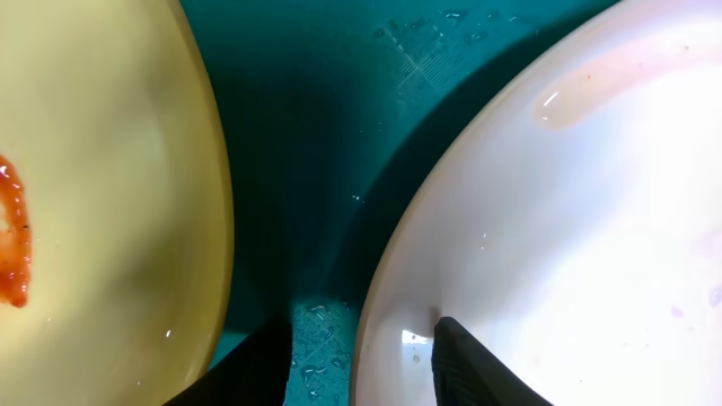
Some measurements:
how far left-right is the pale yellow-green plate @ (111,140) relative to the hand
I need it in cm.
5.3 centimetres left.
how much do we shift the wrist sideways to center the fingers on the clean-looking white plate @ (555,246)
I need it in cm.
5.4 centimetres right.
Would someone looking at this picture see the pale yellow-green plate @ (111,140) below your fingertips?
No.
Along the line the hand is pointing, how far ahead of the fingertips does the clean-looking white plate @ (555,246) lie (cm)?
Roughly 1.5 centimetres.
